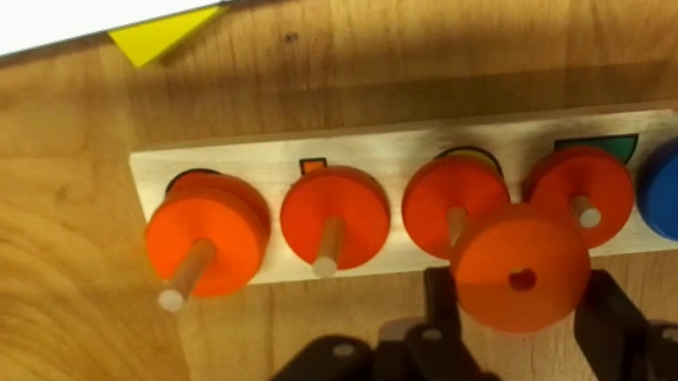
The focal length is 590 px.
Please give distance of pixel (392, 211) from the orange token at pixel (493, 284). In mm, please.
54 millimeters
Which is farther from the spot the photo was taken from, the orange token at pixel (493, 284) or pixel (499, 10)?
pixel (499, 10)
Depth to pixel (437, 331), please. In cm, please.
12.4 centimeters
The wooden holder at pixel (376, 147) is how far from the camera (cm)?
19.5 centimeters
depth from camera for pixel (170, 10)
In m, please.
0.174 meters
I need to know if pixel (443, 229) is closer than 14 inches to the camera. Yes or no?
yes
